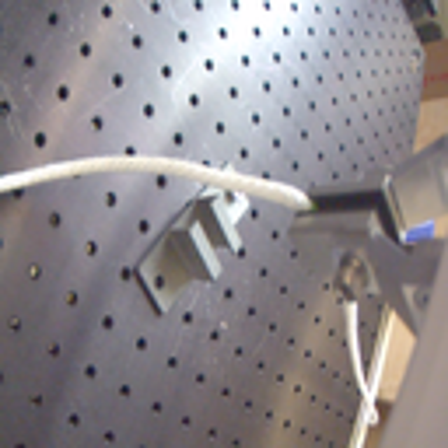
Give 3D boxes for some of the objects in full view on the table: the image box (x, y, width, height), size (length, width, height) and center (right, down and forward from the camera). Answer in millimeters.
gray metal bracket: [136, 189, 112, 123], [85, 32, 31], [-12, 6, 231] mm

